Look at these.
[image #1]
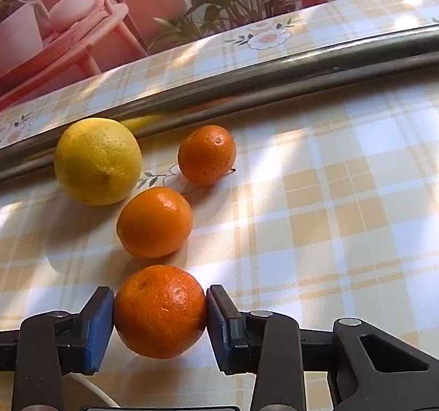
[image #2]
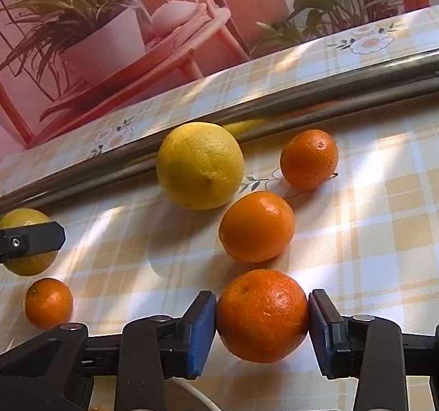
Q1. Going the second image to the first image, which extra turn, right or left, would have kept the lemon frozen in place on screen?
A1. left

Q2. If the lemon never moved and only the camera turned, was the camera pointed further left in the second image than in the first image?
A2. yes

